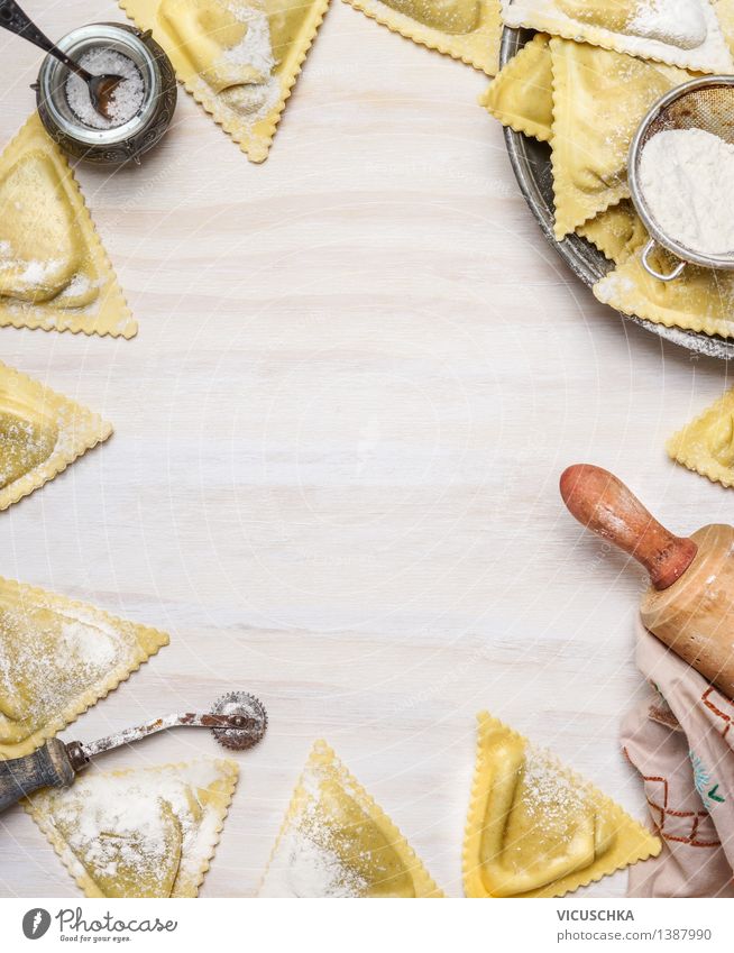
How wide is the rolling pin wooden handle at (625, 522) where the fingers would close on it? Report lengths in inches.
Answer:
~1.1 inches
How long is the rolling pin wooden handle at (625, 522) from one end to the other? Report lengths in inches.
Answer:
~3.4 inches
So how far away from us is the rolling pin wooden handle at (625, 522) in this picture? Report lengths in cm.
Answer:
~77.3 centimetres
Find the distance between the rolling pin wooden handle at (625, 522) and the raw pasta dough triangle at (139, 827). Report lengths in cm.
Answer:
~33.8 centimetres
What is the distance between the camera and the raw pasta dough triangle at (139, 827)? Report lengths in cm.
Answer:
~82.9 centimetres
